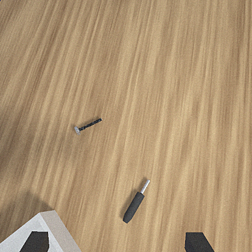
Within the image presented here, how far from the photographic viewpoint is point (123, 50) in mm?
298

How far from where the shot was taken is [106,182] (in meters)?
0.235

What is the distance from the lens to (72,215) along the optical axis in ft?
0.733

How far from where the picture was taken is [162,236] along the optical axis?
21.4cm

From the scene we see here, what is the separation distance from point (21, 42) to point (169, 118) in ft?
0.822

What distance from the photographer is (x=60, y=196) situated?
0.231m

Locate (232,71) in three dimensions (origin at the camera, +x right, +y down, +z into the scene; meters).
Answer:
(0.139, -0.070, 0.279)

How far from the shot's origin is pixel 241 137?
24.9 centimetres

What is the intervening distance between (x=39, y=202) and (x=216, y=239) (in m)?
0.200

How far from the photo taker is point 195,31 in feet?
0.996

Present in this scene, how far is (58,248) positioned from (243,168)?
21.4cm

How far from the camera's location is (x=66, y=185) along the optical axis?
235 millimetres

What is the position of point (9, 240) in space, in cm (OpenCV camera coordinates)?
(-11.1, 10.9, 17.9)

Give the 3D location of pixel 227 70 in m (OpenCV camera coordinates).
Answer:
(0.132, -0.071, 0.280)

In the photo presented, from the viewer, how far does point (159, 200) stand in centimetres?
22.7
